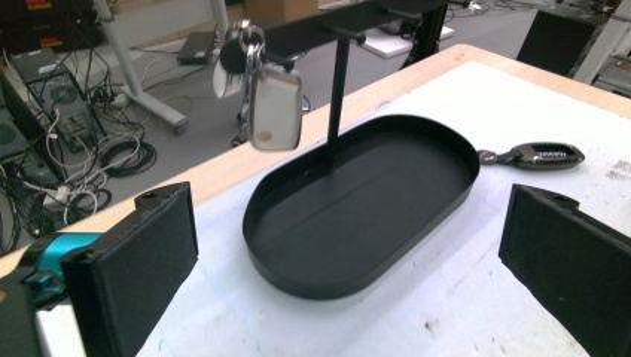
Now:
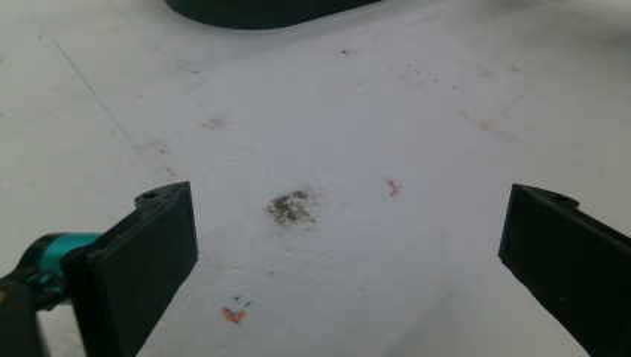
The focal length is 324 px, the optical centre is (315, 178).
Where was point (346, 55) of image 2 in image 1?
[430, 333]
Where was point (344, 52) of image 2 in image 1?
[427, 327]
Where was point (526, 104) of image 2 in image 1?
out of view
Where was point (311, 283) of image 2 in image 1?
out of view
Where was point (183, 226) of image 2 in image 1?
on the gripper
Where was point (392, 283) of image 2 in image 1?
out of view
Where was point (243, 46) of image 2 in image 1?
[334, 333]
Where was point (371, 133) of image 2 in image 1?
out of view
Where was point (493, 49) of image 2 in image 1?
hidden
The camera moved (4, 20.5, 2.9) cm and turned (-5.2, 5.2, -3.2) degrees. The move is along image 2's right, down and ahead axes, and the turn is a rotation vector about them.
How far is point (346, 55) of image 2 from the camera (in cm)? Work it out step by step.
Match in image 1: (430, 333)
Lens distortion: small
With the camera's turn undone = (430, 333) rotated by (5.2, -5.2, 3.2) degrees = (387, 300)
Parallax in y = 300 - 55 = 245 px
Pixels from centre = 300 - 178 = 122 px
Depth = (focal length · move down - pixels from centre · move ahead) / parallax = (324 · 20.5 - 122 · 2.9) / 245 = (6642 - 353.8) / 245 = 6288.2 / 245 = 25.7 cm
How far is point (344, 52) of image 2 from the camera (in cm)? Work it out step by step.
Match in image 1: (427, 327)
Lens distortion: small
With the camera's turn undone = (427, 327) rotated by (5.2, -5.2, 3.2) degrees = (384, 294)
Parallax in y = 294 - 52 = 242 px
Pixels from centre = 294 - 178 = 116 px
Depth = (focal length · move down - pixels from centre · move ahead) / parallax = (324 · 20.5 - 116 · 2.9) / 242 = (6642 - 336.4) / 242 = 6305.6 / 242 = 26.1 cm
